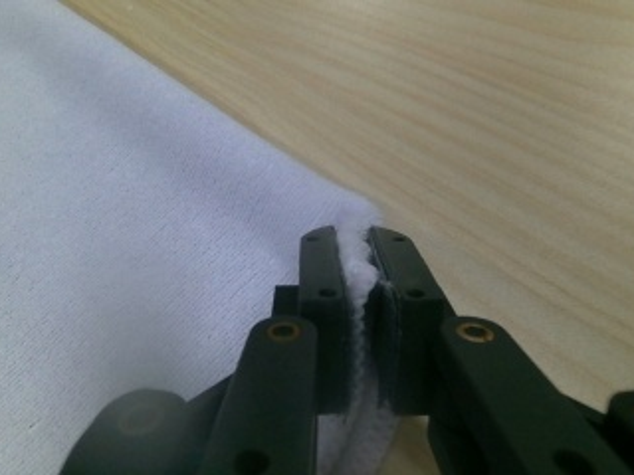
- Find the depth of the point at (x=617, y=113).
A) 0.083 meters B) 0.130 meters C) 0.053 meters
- B
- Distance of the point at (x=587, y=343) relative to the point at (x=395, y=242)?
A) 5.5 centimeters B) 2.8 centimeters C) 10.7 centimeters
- A
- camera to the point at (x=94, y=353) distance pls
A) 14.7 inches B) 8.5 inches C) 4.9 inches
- C
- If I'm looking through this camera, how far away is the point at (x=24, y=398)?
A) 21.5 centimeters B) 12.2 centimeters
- B
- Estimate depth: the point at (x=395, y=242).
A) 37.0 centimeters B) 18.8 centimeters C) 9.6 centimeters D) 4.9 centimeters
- C
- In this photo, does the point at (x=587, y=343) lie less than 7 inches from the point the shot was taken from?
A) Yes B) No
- A
